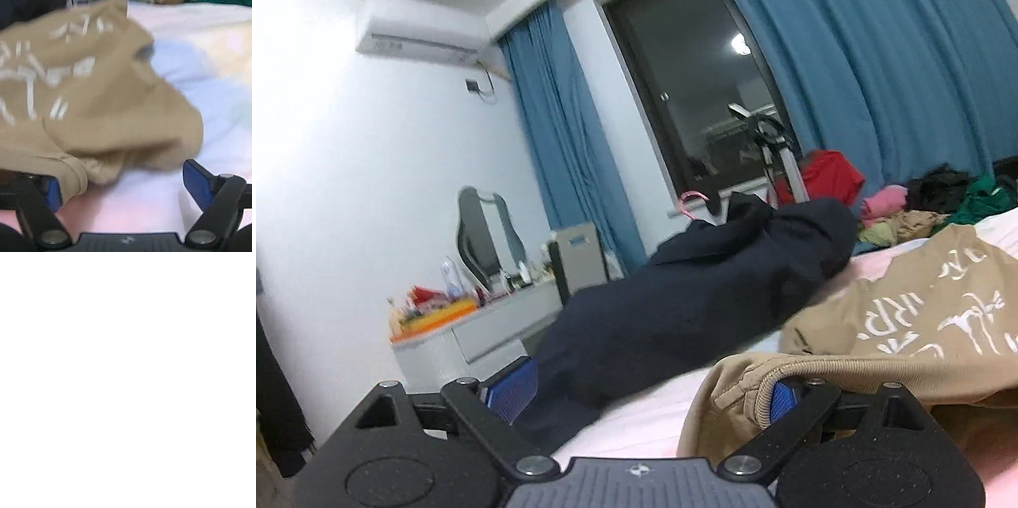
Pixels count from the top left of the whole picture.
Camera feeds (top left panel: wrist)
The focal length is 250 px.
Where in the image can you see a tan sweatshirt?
(56, 83)

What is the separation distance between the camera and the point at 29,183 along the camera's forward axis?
90 mm

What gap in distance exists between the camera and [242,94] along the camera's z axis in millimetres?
315

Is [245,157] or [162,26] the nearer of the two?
[245,157]

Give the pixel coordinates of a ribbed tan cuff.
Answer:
(74, 175)

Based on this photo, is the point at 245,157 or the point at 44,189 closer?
the point at 44,189

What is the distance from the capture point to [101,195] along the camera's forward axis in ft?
0.650

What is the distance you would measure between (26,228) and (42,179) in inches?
1.48

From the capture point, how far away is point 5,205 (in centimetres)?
8.4

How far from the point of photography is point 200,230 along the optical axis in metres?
0.063

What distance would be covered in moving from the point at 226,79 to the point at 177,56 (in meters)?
0.080

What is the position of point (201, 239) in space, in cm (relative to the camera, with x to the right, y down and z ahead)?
(1.9, 3.0, 5.9)

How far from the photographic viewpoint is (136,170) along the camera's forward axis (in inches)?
8.40

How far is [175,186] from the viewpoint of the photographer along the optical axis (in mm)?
203

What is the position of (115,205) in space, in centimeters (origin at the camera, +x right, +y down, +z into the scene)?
(-0.9, 6.3, 19.3)

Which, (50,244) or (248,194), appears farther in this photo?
(248,194)

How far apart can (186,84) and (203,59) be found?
0.209 ft

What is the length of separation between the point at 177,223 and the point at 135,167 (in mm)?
60

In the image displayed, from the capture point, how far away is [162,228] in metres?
0.179
